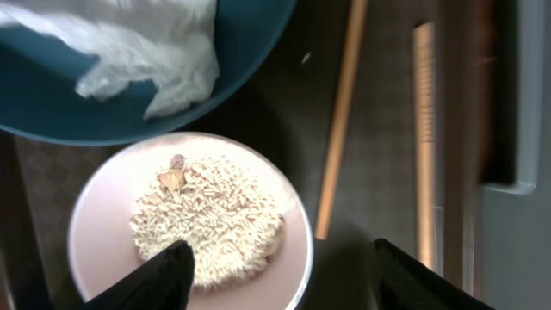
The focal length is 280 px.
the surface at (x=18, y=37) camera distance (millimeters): 155
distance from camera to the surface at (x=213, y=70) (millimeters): 145
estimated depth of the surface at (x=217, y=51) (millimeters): 161
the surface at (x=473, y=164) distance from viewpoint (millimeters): 183
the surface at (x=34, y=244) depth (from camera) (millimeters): 182
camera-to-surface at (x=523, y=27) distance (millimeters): 151
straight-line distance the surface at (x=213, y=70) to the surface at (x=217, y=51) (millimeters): 23
